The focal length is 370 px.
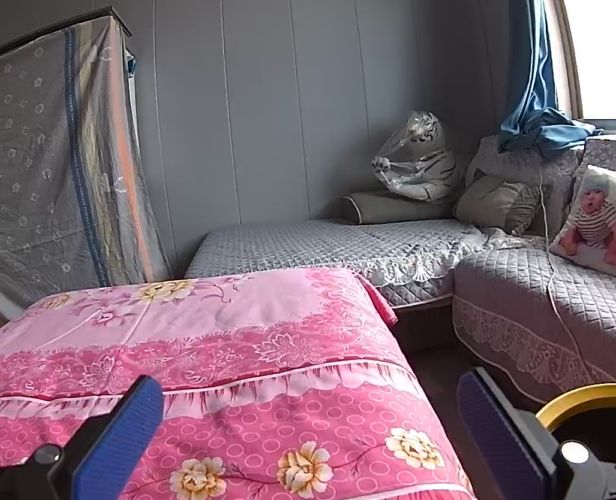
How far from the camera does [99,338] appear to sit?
490 millimetres

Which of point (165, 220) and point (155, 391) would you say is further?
point (165, 220)

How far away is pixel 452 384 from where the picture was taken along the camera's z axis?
3.760 ft

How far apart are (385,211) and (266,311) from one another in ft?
4.767

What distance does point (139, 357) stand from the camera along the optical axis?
1.414ft

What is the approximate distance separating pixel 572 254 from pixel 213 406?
4.039 feet

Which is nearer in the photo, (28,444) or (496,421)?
(496,421)

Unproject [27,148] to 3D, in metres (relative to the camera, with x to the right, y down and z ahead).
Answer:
(-1.256, -0.479, 1.259)

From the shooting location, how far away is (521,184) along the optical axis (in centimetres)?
150.3

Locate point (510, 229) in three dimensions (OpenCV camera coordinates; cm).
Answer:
(87.7, -10.2, 142.9)

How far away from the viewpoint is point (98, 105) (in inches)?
51.27

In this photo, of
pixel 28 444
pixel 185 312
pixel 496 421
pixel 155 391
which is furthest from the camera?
pixel 185 312

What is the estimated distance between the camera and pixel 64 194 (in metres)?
1.343

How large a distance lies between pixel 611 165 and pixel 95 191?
212.7 centimetres

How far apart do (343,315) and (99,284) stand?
1.363m

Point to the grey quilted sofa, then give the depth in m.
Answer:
(580, 321), 0.657 m

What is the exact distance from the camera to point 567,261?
103.9 cm

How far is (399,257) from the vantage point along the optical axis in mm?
1243
